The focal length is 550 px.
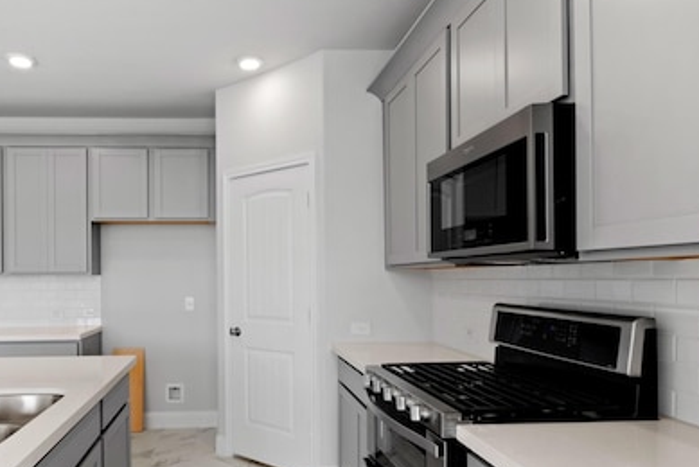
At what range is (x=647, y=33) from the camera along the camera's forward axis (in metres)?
1.31

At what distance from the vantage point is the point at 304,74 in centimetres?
343

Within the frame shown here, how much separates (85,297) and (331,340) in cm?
235

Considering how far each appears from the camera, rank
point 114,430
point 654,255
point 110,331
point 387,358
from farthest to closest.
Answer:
point 110,331
point 387,358
point 114,430
point 654,255

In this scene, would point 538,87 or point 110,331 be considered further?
point 110,331

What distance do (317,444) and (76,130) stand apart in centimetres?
321

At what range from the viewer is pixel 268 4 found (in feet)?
9.06

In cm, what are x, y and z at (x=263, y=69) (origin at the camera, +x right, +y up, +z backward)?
(-57, 105, -357)

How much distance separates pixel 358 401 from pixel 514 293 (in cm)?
85

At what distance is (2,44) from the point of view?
9.75 feet

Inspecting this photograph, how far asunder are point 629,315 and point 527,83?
76cm

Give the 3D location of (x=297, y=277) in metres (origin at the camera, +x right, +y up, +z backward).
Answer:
(-0.33, -0.28, -3.36)

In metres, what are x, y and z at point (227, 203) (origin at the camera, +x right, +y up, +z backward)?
(-0.84, 0.20, -3.68)

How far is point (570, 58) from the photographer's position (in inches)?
62.1

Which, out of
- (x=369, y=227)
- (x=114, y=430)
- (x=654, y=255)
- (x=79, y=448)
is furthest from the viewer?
(x=369, y=227)

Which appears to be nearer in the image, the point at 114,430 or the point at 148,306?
the point at 114,430

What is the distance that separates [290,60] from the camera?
3457 millimetres

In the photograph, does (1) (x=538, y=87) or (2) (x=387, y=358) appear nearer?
(1) (x=538, y=87)

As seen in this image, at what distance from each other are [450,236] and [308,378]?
1.52m

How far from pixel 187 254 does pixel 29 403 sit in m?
2.81

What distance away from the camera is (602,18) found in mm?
1454

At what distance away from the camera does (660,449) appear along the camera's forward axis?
132 centimetres

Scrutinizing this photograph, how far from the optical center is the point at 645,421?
1.59 m
